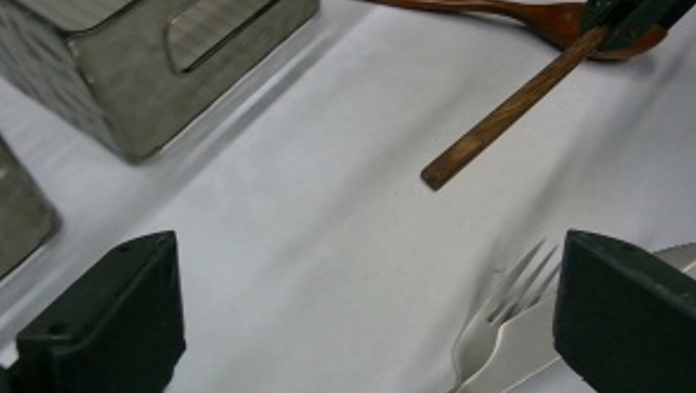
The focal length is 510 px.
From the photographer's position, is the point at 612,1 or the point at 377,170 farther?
the point at 377,170

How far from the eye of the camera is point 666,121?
27.7cm

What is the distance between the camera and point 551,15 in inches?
11.64

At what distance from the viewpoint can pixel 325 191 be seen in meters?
0.238

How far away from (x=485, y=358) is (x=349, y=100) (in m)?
0.147

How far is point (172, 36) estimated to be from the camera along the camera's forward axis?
0.687 feet

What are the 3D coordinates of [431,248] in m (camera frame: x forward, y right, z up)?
(0.226, 0.037, -0.023)

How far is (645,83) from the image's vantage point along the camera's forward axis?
0.292 meters

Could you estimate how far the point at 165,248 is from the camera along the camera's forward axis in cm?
8.9

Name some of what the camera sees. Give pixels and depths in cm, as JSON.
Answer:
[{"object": "wooden spoon", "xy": [466, 3], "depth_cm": 30.6}]

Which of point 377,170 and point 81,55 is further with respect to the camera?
point 377,170

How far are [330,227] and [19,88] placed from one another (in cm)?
17.7

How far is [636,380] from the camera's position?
0.079 metres

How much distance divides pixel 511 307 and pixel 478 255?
2.7 cm

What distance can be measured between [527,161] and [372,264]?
0.098m

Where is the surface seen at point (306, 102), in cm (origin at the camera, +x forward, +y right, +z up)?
(26.8, -2.2, 4.9)

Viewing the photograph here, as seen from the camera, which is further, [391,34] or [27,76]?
[391,34]

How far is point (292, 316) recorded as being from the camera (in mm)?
204
